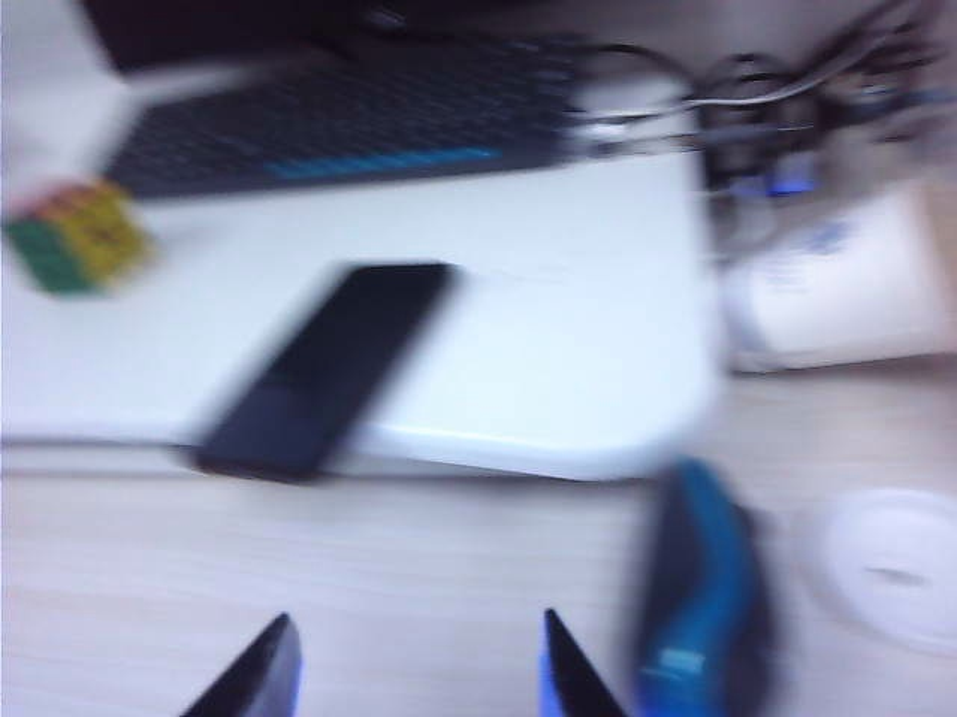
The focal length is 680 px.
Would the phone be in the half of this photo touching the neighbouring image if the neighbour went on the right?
No

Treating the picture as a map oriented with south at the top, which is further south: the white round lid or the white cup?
The white cup

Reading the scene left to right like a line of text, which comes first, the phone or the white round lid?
The phone

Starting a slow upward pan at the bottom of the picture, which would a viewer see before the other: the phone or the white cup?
The phone

